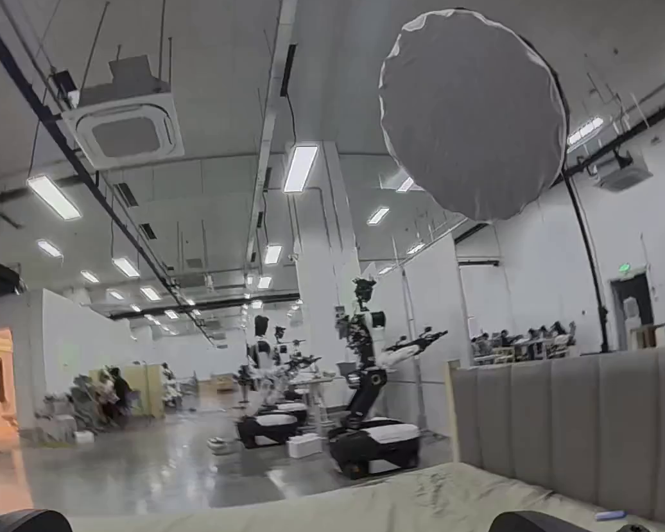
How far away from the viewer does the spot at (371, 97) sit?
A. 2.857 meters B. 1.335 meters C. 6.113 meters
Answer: C.
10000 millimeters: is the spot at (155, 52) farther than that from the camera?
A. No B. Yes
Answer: A.
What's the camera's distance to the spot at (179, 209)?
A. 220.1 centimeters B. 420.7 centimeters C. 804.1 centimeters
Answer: C.
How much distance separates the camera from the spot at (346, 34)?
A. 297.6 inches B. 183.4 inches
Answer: B.
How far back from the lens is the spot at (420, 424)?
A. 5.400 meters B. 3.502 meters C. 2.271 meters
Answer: B.
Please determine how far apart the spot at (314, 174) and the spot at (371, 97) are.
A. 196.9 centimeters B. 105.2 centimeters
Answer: A.
